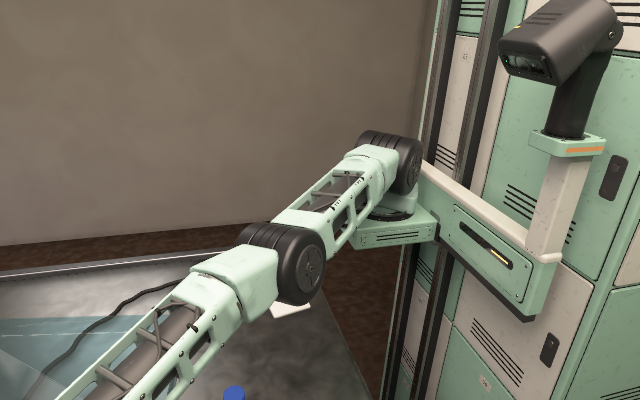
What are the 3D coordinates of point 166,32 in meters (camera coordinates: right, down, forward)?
(-0.868, -0.947, 2.340)

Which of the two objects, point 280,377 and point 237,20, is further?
point 237,20

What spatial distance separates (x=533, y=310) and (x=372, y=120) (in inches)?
94.77

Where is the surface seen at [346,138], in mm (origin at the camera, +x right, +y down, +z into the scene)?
(187, -435, 2926)

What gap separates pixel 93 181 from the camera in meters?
2.569

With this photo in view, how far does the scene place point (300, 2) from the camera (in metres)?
2.470

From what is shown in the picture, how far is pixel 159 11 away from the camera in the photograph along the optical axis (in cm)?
228.8

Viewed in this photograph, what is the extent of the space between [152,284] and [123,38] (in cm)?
181.9

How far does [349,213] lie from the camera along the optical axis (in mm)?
647

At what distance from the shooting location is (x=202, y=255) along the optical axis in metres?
1.116

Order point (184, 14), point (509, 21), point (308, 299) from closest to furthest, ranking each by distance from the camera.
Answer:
point (308, 299)
point (509, 21)
point (184, 14)

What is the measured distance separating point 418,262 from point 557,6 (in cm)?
71.5

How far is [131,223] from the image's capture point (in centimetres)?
274.9

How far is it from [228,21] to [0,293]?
1924 millimetres

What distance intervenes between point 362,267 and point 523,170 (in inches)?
74.97

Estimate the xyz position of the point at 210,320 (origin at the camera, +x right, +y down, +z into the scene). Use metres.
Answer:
(-0.109, 0.120, 0.411)

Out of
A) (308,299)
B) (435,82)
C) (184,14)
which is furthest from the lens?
(184,14)

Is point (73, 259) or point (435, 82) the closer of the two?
point (435, 82)

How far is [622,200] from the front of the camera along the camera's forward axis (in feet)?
1.750

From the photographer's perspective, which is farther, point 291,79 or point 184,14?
point 291,79

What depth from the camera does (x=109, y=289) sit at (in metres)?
0.992

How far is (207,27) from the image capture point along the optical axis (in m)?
2.387

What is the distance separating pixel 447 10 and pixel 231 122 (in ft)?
6.622
